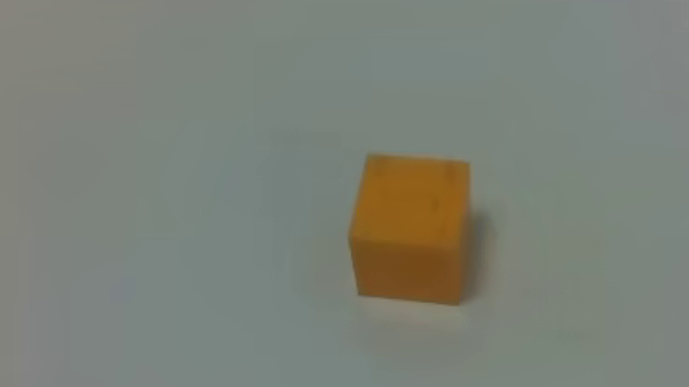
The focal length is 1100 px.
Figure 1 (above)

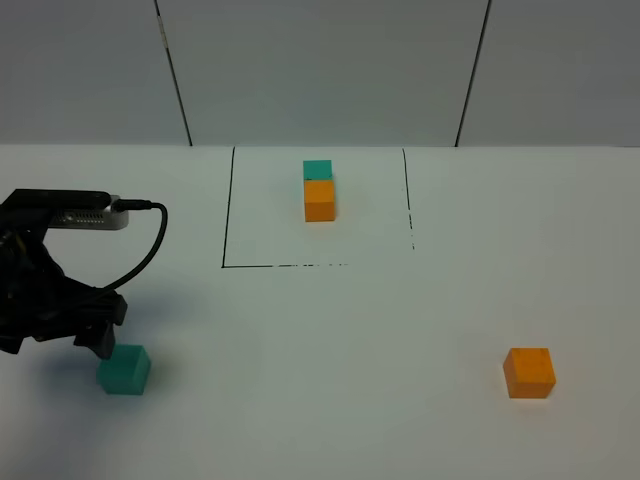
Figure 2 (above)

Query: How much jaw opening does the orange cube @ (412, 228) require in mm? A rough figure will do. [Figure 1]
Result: 42 millimeters.
